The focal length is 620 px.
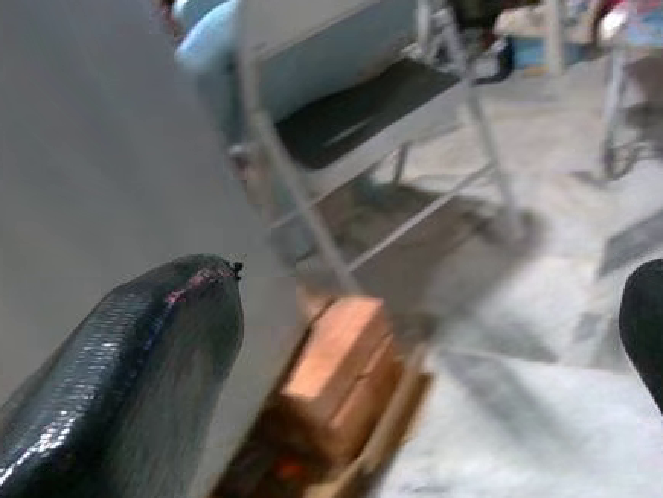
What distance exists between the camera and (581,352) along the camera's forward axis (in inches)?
40.38

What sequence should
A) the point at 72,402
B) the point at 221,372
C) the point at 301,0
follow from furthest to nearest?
the point at 301,0 → the point at 221,372 → the point at 72,402

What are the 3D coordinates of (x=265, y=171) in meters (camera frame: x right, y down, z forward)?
(-0.114, -0.137, 1.122)

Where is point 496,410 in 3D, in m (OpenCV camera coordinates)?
(0.270, 0.265, 0.995)

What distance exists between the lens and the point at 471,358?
1.09m

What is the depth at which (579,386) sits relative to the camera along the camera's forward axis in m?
0.98

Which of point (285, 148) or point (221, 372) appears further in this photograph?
point (285, 148)

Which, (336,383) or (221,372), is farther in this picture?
(336,383)

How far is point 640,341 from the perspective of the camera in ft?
0.31

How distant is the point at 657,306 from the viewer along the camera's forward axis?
0.293ft

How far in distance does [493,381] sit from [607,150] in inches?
24.89

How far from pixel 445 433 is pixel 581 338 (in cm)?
29.3

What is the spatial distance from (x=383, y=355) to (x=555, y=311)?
35.0 centimetres

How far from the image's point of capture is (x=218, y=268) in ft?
0.30

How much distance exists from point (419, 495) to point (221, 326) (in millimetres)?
922

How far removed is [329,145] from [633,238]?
647 mm

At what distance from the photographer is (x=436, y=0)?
1079 millimetres

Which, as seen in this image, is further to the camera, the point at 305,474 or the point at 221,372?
the point at 305,474

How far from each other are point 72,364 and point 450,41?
1.14 metres

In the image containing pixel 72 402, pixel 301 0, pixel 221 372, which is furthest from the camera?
pixel 301 0

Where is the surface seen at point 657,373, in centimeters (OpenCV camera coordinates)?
(4.8, 1.9, 8.8)

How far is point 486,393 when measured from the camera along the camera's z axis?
3.368ft

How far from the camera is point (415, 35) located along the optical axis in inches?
45.19
